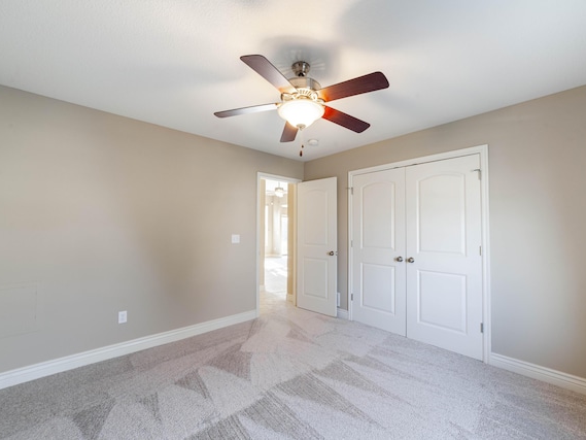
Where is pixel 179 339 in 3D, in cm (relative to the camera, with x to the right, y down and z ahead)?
(-132, 140, 309)

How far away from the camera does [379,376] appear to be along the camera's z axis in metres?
2.28

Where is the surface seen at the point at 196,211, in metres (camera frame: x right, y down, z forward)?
(-1.21, -0.11, 3.31)

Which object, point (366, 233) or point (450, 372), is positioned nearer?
point (450, 372)

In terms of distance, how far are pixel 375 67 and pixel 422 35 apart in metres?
0.37

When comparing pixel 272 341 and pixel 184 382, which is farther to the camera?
pixel 272 341

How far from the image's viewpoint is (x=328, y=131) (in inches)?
122

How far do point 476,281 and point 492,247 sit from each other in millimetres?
380

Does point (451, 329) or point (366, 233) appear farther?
point (366, 233)

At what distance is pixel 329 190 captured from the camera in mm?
4015

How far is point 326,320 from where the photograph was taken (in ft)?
12.1

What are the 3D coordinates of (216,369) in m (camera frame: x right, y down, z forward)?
(-0.70, 1.38, 2.42)

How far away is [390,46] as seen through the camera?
1675mm

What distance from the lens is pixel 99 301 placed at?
2632 mm

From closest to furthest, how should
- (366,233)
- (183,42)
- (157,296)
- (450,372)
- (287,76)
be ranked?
(183,42) < (287,76) < (450,372) < (157,296) < (366,233)

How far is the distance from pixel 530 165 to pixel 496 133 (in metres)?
0.44

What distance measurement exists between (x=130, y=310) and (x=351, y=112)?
122 inches

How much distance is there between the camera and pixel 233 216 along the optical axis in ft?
11.9

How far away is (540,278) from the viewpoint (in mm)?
2228

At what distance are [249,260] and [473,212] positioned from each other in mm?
2818

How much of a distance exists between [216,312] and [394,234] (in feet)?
8.27

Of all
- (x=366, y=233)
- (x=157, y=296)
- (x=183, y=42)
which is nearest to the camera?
(x=183, y=42)

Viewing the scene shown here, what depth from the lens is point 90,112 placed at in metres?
2.62
